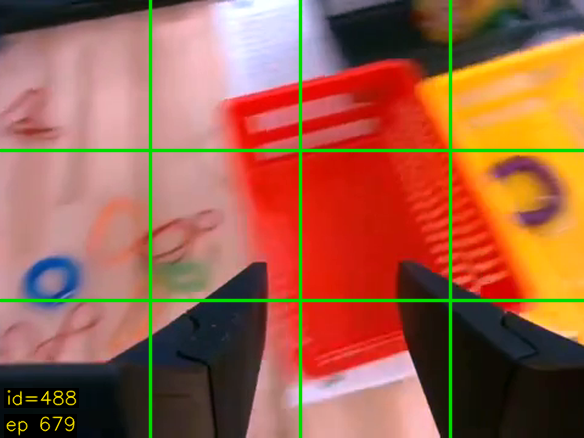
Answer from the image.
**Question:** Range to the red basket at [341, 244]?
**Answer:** Roughly 24.4 cm from the viewpoint.

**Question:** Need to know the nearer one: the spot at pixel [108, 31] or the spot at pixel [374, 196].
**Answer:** The spot at pixel [374, 196] is closer to the camera.

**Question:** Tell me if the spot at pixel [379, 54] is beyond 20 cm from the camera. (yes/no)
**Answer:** Yes.

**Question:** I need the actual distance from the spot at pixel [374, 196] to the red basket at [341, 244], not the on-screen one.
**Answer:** approx 3.8 cm

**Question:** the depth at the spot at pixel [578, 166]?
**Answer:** It's about 24.8 cm away.

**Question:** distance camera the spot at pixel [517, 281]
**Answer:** Approximately 17.6 cm.

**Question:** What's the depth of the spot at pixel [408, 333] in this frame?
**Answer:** The depth is 9.8 cm.

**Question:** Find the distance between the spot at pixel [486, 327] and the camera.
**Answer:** Approximately 6.9 cm.

